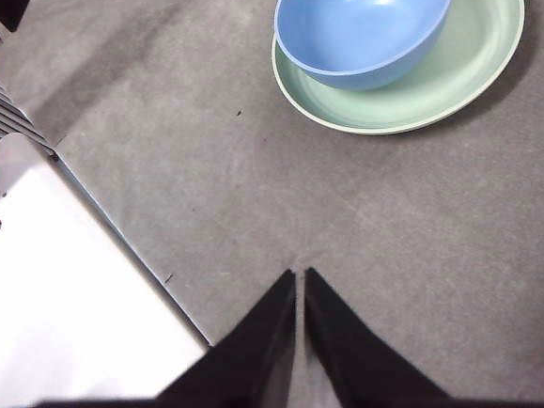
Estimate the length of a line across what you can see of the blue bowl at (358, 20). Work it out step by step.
Actual span ~ 13.1 cm
Edge pixels: (274, 23), (442, 23)
Apparent span = 442 - 274 = 168 px
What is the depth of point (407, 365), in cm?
7.5
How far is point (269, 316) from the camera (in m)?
0.092
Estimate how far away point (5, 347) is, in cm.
37.0
